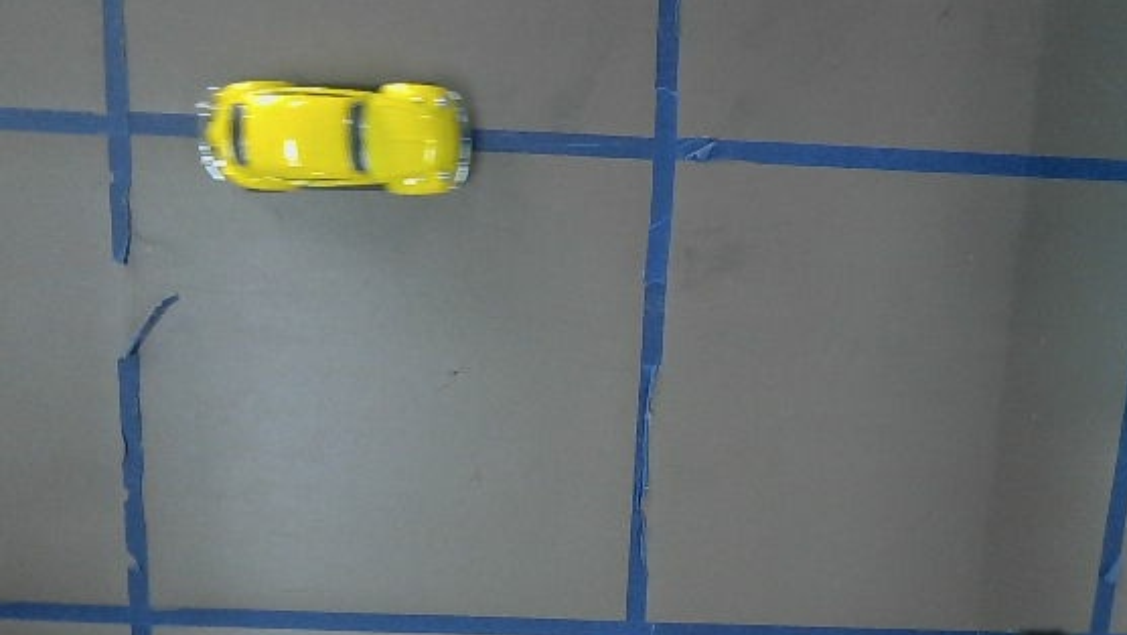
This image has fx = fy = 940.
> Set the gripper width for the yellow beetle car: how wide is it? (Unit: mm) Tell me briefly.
Approximately 43 mm.
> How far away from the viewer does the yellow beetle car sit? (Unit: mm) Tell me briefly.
The camera is 399 mm from the yellow beetle car.
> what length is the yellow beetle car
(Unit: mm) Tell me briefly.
That's around 121 mm.
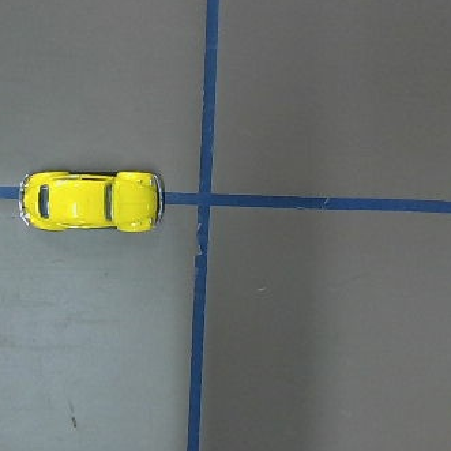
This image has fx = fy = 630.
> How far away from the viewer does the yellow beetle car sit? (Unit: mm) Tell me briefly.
The camera is 481 mm from the yellow beetle car.
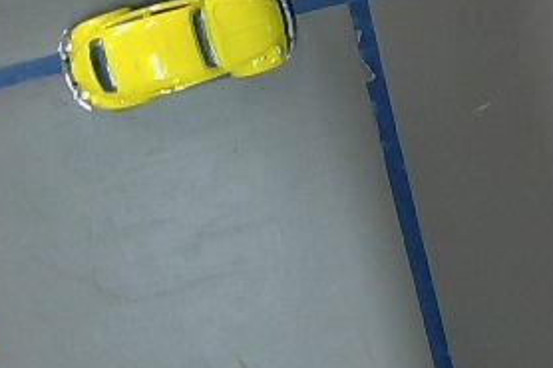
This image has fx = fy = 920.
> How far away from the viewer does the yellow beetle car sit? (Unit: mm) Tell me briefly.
The camera is 429 mm from the yellow beetle car.
